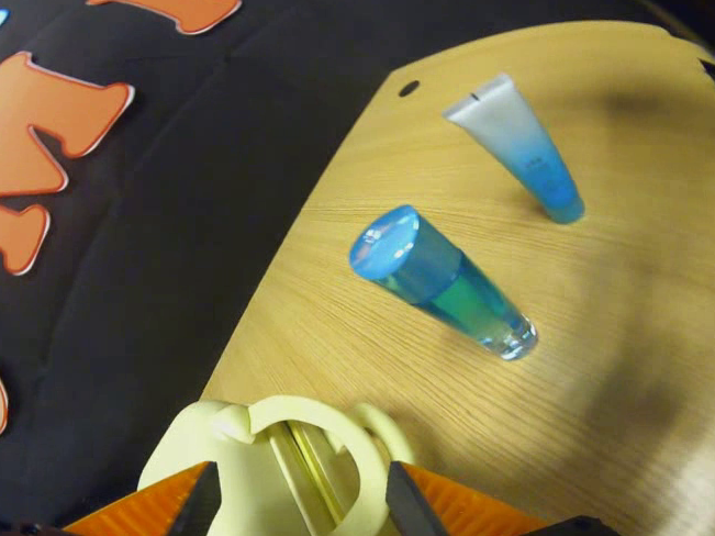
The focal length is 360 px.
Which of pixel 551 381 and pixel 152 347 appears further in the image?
pixel 152 347

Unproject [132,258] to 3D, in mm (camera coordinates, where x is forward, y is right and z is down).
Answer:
(485, -359, -29)

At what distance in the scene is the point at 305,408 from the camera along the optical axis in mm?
186

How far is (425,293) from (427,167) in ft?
1.06

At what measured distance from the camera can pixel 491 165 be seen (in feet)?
1.10

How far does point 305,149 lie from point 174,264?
1.101ft

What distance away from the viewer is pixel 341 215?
529mm

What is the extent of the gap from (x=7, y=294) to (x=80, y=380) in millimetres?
226

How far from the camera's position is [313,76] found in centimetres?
58.5

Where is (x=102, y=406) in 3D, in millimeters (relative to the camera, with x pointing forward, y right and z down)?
(478, -471, 283)

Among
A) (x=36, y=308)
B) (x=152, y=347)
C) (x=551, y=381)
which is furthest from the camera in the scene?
(x=152, y=347)

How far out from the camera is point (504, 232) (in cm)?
28.2

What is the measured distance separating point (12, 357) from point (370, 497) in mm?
636

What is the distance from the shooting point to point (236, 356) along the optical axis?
565 mm

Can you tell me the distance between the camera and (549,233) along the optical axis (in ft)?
0.80

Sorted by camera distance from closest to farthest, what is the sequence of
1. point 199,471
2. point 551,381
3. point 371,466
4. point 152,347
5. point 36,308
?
point 199,471 < point 371,466 < point 551,381 < point 36,308 < point 152,347

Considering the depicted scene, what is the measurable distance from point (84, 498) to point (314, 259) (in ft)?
2.65

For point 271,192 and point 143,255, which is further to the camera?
point 271,192

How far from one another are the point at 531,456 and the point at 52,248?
0.65 metres

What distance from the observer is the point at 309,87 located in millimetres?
595

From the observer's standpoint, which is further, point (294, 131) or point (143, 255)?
point (294, 131)

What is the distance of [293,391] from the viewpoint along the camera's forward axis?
0.40 meters

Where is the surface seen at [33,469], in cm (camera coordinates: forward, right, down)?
(37.1, -66.9, 45.7)
